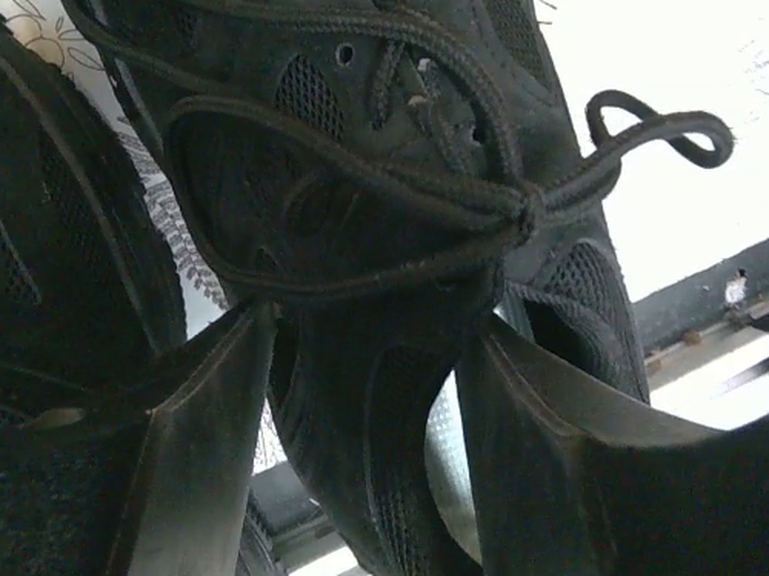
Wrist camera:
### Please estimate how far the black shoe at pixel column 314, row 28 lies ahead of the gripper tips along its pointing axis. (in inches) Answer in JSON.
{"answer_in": 0.5}

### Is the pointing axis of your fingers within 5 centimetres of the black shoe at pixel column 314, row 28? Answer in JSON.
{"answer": false}

